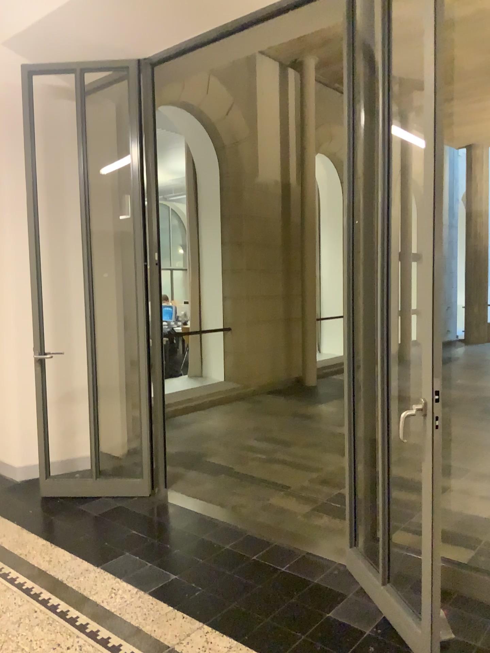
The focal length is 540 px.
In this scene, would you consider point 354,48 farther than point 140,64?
No

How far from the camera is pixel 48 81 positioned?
4.32 m

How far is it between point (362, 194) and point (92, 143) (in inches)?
103

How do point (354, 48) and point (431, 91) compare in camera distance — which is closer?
point (431, 91)

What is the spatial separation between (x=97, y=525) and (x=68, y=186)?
263cm

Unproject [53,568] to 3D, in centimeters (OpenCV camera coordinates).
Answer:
(-102, 134, 292)

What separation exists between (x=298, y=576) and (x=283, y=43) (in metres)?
3.24

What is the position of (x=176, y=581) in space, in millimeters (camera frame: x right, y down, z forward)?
(-345, 1335, 2762)

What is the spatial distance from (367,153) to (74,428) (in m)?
3.22

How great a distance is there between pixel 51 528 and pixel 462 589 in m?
2.38

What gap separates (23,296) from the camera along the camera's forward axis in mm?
4332

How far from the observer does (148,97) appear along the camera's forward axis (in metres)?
3.77

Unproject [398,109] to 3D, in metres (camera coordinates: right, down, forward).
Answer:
(0.63, -0.86, 2.22)

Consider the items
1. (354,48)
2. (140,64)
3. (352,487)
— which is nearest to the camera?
(354,48)

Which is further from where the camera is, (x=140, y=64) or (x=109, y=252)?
(x=109, y=252)

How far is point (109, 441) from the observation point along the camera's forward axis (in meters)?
4.66

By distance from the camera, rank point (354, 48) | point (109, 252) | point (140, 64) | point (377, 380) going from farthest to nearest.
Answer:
point (109, 252) > point (140, 64) > point (377, 380) > point (354, 48)

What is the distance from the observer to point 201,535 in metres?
3.25

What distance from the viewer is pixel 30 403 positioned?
4.45 meters

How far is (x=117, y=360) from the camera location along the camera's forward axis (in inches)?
186

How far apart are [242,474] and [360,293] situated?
6.62 ft

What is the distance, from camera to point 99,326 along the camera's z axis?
4.62 m

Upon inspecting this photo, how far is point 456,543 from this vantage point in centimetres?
306
